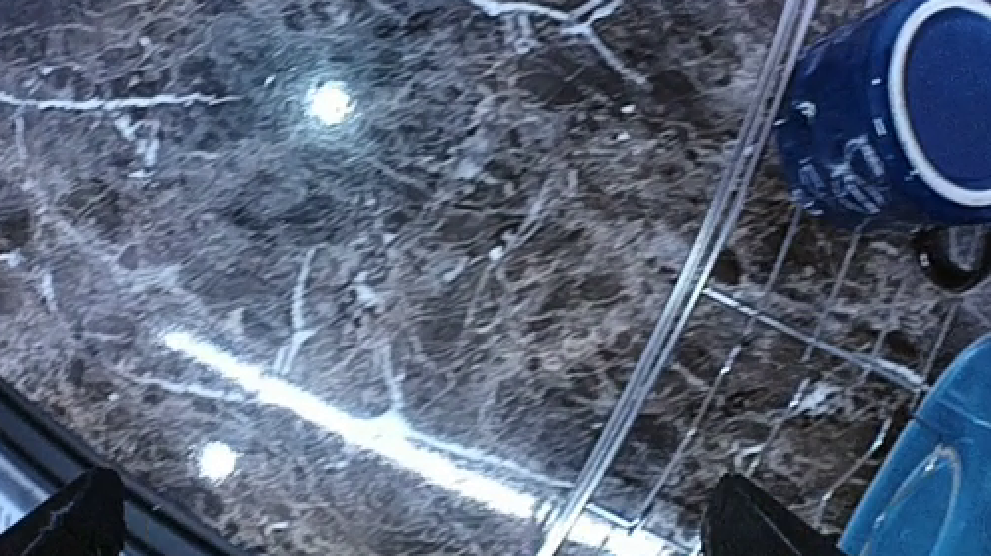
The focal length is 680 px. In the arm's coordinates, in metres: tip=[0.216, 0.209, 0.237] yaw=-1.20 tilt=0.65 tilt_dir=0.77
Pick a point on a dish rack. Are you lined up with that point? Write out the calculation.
Dish rack: at (799, 340)
Spot straight below the gripper: (554, 356)
Gap right in the image ≈ 0.117 m
Gap up in the image ≈ 0.004 m
Image right, in the arm's axes = (cos(yaw), sin(yaw)) = (cos(-1.20), sin(-1.20)) = (0.362, -0.932)
Image up, in the arm's axes = (-sin(yaw), cos(yaw)) = (0.932, 0.362)
Move = gap right * image right + gap up * image up = 0.117 * (0.362, -0.932) + 0.004 * (0.932, 0.362) = (0.046, -0.108) m
New position = tip + move = (0.216, 0.209) + (0.046, -0.108) = (0.262, 0.101) m
Distance to move = sqrt(0.046^2 + (-0.108)^2) = 0.117 m
Lined up (within 0.02 m)? 0.117 >= 0.02, so no
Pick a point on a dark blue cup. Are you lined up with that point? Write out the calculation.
Dark blue cup: at (910, 126)
Spot straight below the gripper: (554, 356)
Gap right in the image ≈ 0.127 m
Gap up in the image ≈ 0.078 m
Image right, in the arm's axes = (cos(yaw), sin(yaw)) = (cos(-1.20), sin(-1.20)) = (0.362, -0.932)
Image up, in the arm's axes = (-sin(yaw), cos(yaw)) = (0.932, 0.362)
Move = gap right * image right + gap up * image up = 0.127 * (0.362, -0.932) + 0.078 * (0.932, 0.362) = (0.119, -0.090) m
New position = tip + move = (0.216, 0.209) + (0.119, -0.090) = (0.335, 0.119) m
Distance to move = sqrt(0.119^2 + (-0.090)^2) = 0.149 m
Lined up (within 0.02 m)? 0.149 >= 0.02, so no
